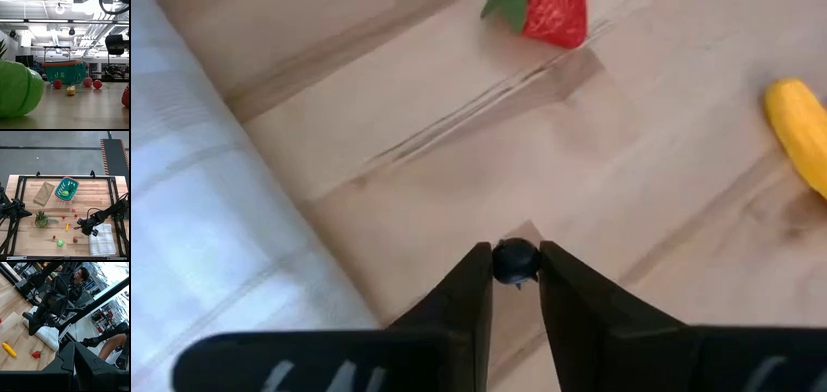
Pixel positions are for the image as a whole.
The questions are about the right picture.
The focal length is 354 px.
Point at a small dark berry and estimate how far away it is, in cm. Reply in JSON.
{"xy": [514, 262], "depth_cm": 10.4}
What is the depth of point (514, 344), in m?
0.126
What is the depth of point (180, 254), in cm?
9.6
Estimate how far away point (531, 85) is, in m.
0.140
